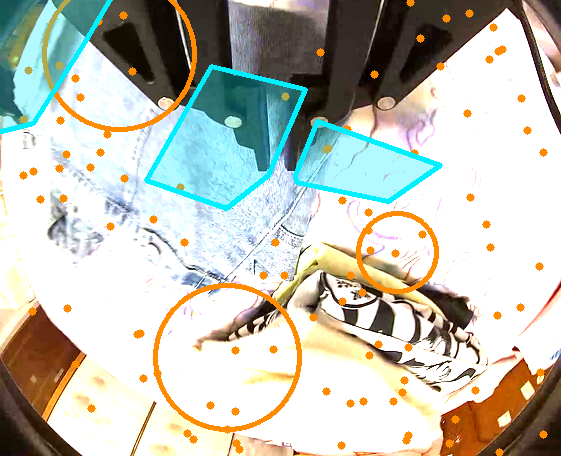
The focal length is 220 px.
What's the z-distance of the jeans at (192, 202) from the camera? The camera is 16.0 centimeters from the jeans at (192, 202).
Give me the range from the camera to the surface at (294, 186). Roughly 14.0 centimeters from the viewpoint.
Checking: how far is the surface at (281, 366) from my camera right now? The depth is 12.6 centimeters.
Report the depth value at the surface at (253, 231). 15.9 centimeters, roughly.
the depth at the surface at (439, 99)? I'd say 12.8 centimeters.
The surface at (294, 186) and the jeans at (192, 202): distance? About 8.2 centimeters, straight-line.
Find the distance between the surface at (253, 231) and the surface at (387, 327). Best guess: 13.2 centimeters.
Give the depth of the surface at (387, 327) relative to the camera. The depth is 14.3 centimeters.
